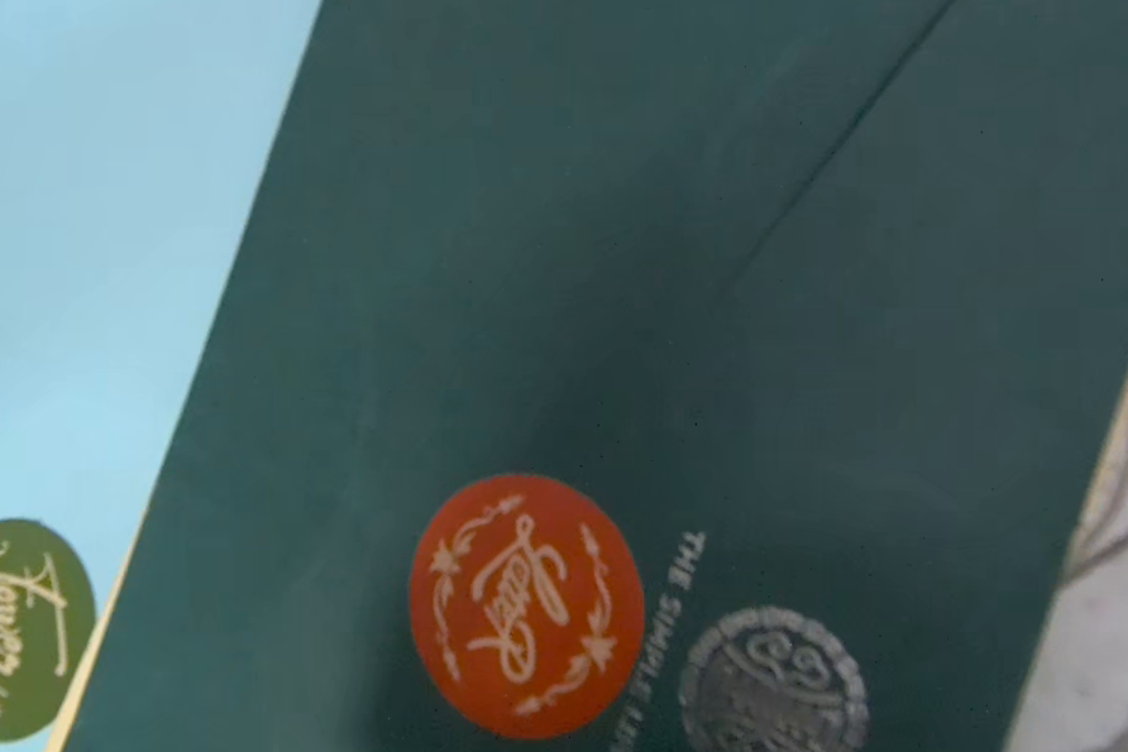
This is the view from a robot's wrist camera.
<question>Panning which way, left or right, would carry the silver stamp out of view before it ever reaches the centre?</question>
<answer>left</answer>
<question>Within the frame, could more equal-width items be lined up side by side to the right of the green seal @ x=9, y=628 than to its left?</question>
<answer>yes</answer>
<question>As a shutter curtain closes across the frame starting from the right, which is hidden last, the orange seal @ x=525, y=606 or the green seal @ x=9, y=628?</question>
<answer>the green seal</answer>
